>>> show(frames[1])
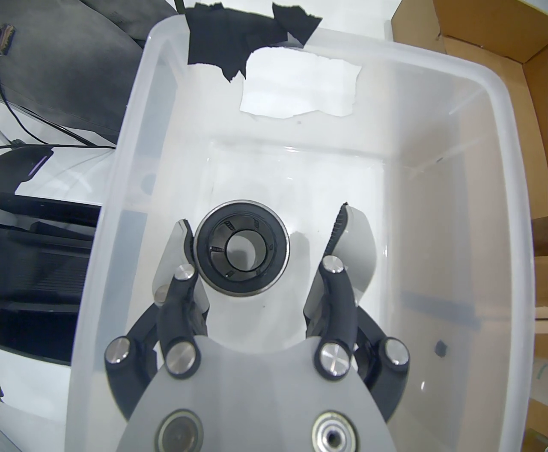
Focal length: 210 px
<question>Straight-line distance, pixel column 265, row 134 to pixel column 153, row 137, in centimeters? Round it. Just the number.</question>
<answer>10</answer>
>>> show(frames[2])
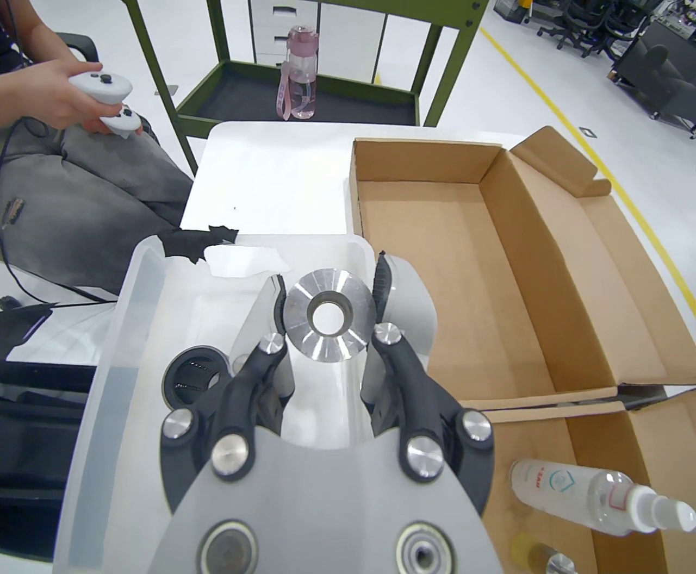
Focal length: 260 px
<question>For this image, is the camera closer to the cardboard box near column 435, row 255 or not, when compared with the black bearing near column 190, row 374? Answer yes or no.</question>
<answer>No</answer>
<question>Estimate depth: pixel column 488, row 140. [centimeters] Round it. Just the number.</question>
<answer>46</answer>
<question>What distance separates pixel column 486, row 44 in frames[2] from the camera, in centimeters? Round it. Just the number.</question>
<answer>231</answer>
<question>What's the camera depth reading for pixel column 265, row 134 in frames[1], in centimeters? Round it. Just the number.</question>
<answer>18</answer>
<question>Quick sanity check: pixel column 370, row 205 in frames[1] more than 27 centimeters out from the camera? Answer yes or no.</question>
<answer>No</answer>
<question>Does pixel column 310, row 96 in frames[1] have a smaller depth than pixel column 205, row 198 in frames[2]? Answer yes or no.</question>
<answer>Yes</answer>
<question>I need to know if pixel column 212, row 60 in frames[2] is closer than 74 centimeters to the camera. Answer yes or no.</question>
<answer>No</answer>
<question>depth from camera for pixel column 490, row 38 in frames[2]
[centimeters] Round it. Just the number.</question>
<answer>241</answer>
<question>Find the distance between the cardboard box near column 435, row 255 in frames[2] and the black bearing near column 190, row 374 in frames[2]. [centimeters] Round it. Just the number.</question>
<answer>29</answer>
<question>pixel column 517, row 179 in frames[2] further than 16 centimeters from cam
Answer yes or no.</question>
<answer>Yes</answer>
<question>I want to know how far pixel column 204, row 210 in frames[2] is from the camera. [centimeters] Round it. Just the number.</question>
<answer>36</answer>
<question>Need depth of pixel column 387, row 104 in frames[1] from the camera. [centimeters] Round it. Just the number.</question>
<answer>13</answer>
